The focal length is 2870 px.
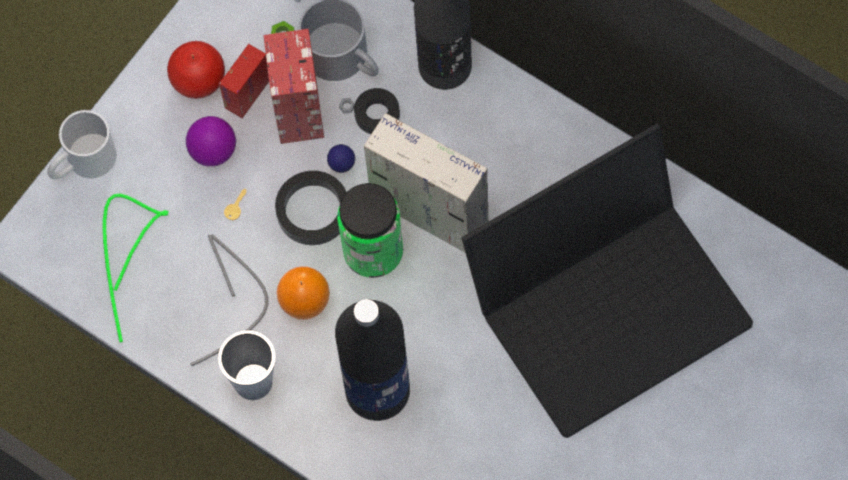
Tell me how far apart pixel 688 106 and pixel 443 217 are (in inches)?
16.68

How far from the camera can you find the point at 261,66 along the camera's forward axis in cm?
397.5

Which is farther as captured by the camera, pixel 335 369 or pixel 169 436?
pixel 169 436

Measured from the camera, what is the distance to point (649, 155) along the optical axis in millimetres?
3822

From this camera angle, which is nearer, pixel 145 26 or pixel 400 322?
pixel 400 322

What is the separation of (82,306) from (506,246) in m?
0.597

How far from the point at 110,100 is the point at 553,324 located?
0.708 metres

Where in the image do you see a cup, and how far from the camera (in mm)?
[248, 364], 3880 mm

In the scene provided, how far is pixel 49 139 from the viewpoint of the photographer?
5.031 meters

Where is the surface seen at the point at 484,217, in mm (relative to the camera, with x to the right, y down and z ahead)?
(82, -31, 3911)

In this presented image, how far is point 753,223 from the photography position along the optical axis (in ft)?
12.929

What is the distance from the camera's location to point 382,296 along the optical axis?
391.8cm

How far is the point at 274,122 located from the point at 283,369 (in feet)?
1.200

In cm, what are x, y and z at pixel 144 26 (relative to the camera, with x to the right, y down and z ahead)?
(-49.7, -38.0, 510.6)

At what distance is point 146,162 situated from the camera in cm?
400.2

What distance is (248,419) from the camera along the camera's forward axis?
3860 millimetres

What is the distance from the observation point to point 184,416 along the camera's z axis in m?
4.837

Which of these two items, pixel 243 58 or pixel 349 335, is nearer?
pixel 349 335
